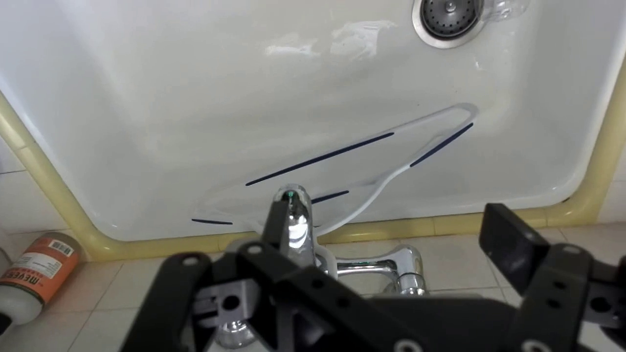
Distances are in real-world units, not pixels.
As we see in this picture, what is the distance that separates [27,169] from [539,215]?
73.6cm

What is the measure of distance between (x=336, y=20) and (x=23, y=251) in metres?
0.624

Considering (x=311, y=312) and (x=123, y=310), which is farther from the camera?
(x=123, y=310)

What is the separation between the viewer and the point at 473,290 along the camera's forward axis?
0.455 meters

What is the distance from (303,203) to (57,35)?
0.486 meters

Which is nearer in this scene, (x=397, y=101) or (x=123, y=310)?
(x=123, y=310)

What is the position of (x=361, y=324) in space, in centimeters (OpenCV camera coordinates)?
(0.9, 3.1, 7.5)

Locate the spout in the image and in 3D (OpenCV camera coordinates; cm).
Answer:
(299, 231), at (-1.2, 3.9, 25.8)

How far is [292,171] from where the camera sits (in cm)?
64.8

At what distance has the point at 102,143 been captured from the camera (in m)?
0.584

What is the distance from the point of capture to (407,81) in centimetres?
58.0

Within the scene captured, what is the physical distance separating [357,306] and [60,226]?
63.2 cm

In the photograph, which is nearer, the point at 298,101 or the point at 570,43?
the point at 570,43

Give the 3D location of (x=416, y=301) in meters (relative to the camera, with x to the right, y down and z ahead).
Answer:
(0.027, 0.033, 0.095)

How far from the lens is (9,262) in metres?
0.592

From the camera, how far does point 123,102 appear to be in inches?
23.96

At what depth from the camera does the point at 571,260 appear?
0.363 ft

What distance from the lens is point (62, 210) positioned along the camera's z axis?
0.542m
